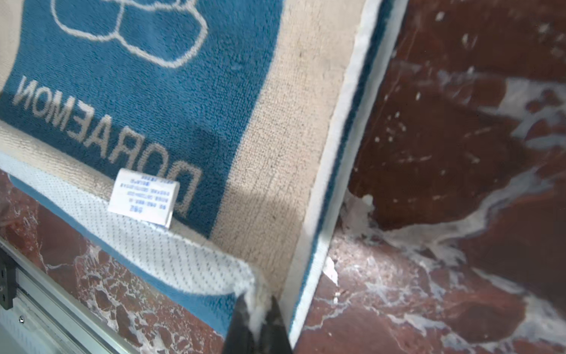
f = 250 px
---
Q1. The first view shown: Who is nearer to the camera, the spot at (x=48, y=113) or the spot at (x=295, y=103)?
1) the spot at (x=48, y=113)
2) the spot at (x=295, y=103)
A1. 2

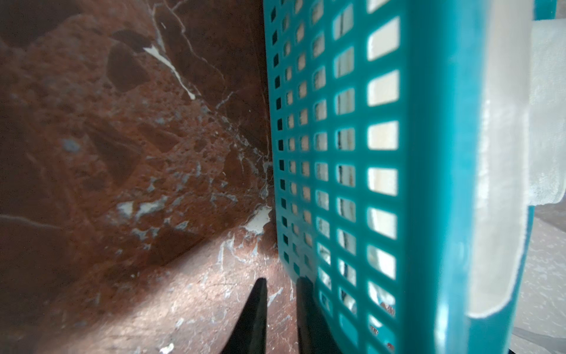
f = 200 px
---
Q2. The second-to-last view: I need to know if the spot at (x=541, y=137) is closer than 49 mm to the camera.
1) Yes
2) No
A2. 2

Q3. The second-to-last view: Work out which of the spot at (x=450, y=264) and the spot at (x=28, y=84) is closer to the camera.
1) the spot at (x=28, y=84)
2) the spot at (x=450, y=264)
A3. 2

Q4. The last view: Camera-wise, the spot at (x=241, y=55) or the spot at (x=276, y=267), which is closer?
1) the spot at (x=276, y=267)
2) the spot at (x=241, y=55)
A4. 2

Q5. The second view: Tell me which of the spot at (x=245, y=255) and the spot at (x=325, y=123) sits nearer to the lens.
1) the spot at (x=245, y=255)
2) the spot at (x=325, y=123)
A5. 2

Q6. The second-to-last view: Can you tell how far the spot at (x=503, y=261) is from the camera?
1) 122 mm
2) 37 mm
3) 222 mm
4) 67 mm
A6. 1

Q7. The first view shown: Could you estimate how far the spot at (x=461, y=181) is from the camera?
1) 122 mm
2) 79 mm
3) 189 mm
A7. 1

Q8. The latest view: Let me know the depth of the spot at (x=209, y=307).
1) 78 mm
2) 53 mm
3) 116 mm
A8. 3

